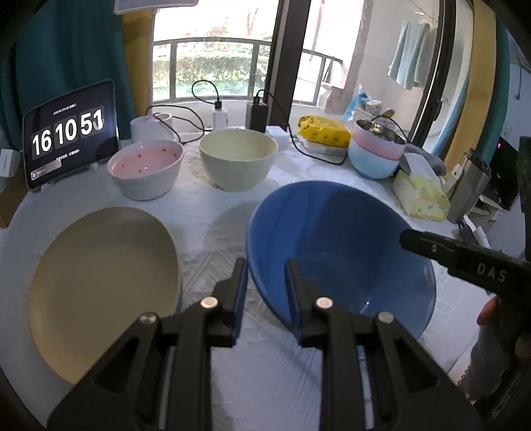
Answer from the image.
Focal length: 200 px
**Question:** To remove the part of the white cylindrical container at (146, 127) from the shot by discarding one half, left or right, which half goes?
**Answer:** Left

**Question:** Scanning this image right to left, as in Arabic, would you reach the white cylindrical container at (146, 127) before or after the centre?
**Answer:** After

